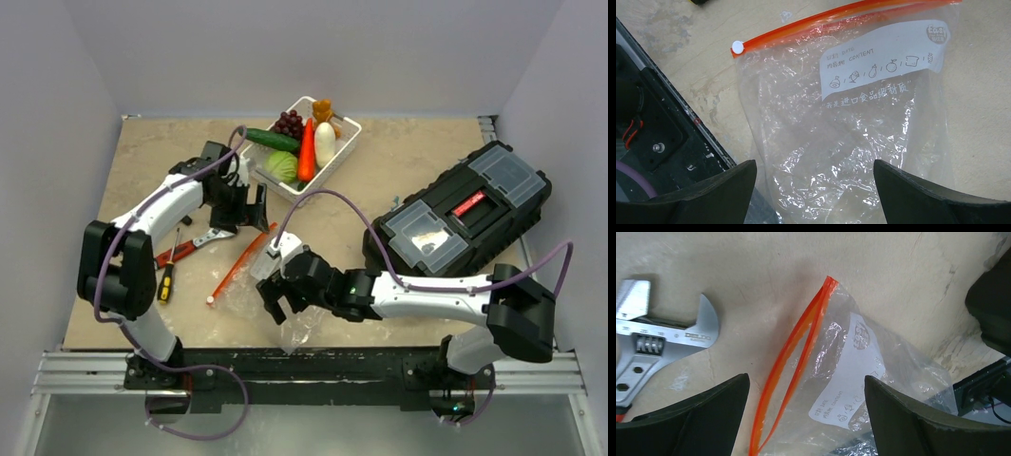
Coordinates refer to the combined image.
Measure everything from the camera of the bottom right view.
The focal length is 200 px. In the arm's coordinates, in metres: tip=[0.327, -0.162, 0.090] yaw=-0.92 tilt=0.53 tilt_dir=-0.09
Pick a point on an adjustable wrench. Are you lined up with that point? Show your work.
Adjustable wrench: at (657, 344)
Spot straight below the gripper: (786, 344)
Error right in the image ≈ -0.103 m
Error up in the image ≈ 0.017 m
Image right, in the arm's axes = (cos(yaw), sin(yaw)) = (cos(-0.92), sin(-0.92)) = (0.606, -0.796)
Image up, in the arm's axes = (-sin(yaw), cos(yaw)) = (0.796, 0.606)
Move = error right × image right + error up × image up = -0.103 × (0.606, -0.796) + 0.017 × (0.796, 0.606) = (-0.049, 0.092) m
Target = tip + move = (0.327, -0.162) + (-0.049, 0.092) = (0.278, -0.070) m
Distance to move = √((-0.049)² + 0.092²) = 0.104 m
Lined up (within 0.02 m)? 0.104 ≥ 0.02, so no
